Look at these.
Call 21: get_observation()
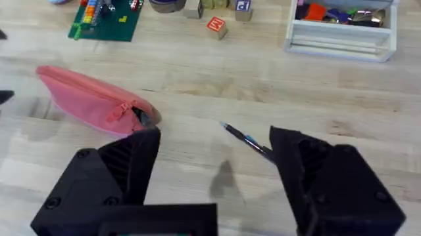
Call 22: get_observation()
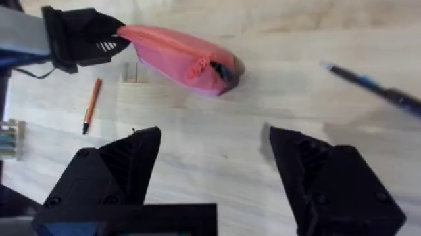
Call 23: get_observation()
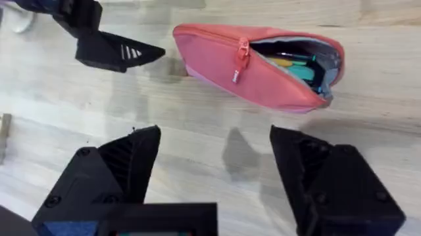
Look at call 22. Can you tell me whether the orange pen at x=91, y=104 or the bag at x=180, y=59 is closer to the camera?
The bag is in front.
